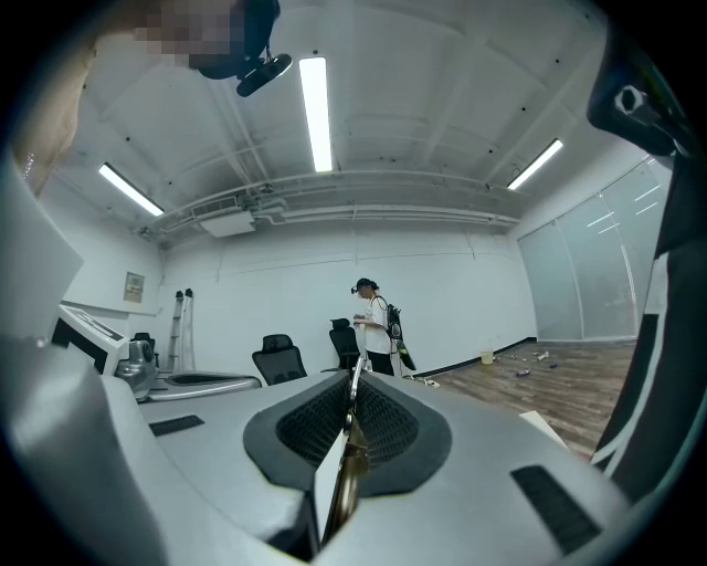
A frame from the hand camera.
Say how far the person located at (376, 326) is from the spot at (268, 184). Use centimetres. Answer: That's roughly 219.9 centimetres.
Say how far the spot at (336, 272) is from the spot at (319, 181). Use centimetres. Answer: That's roughly 148.7 centimetres.
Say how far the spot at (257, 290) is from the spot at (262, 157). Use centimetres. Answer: That's roughly 207.4 centimetres.
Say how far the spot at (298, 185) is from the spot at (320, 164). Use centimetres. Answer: That's roughly 94.1 centimetres.
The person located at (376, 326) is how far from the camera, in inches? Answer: It's roughly 72.6 inches from the lens.
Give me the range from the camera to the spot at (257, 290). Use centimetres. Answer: Somewhere near 248.7 centimetres.
